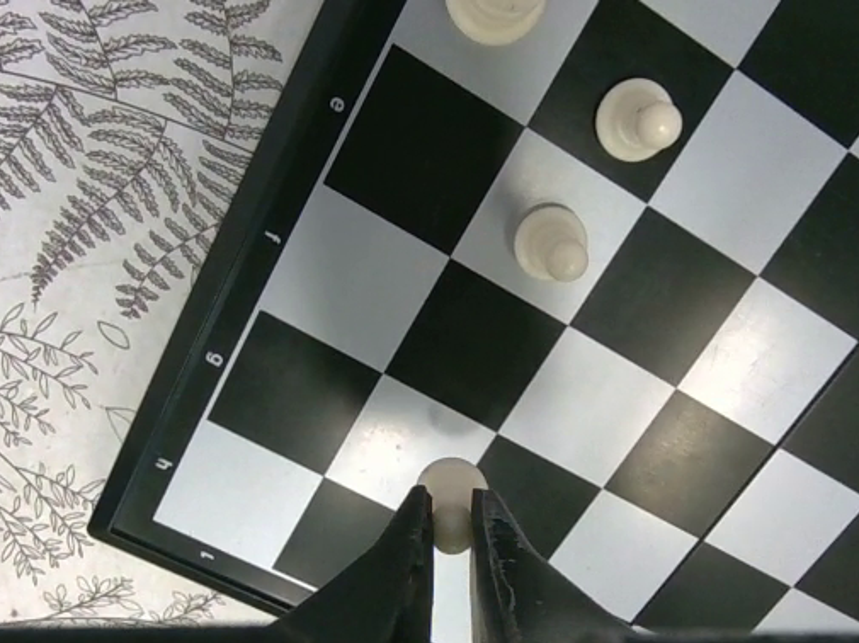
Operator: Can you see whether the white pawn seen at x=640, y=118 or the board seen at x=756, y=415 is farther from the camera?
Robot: The board is further.
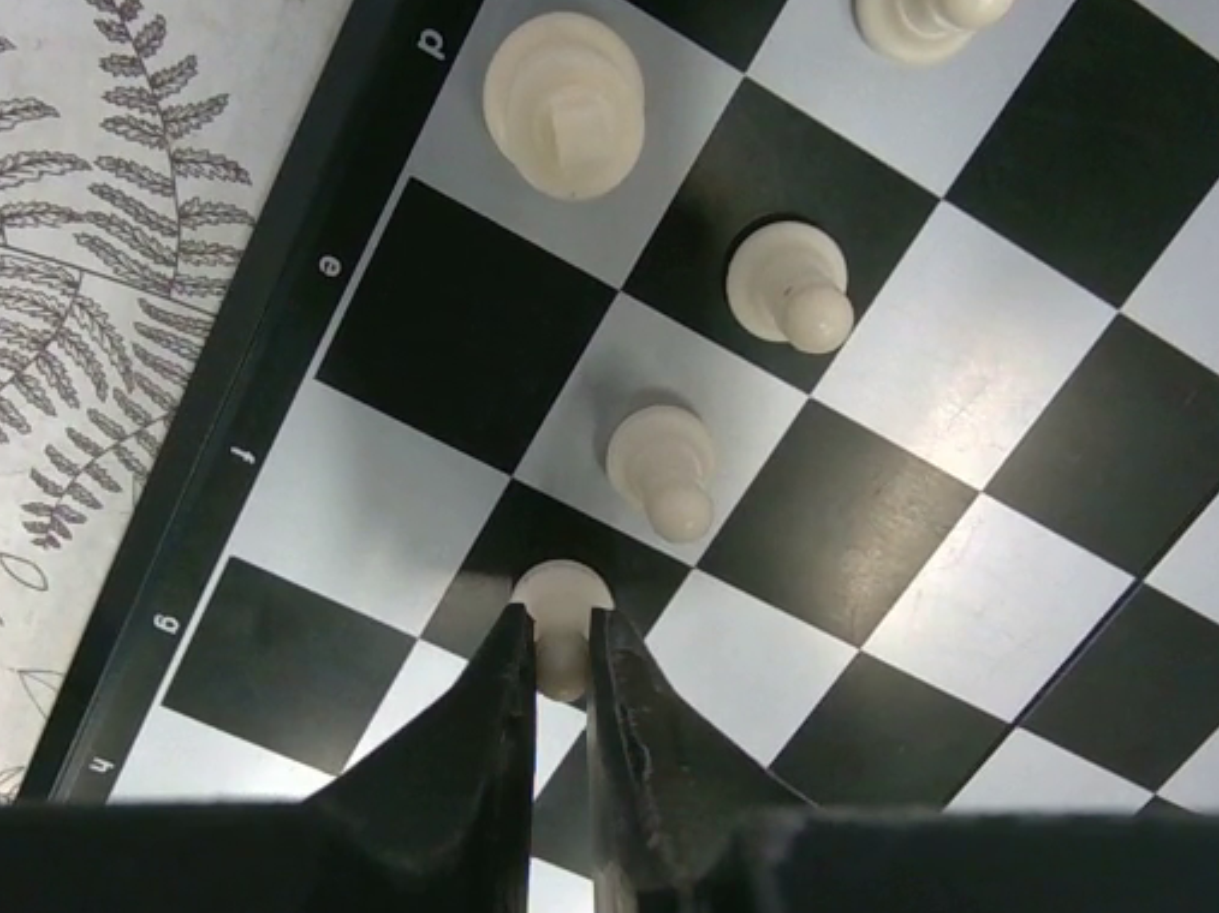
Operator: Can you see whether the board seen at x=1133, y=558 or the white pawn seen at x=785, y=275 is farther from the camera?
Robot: The board is further.
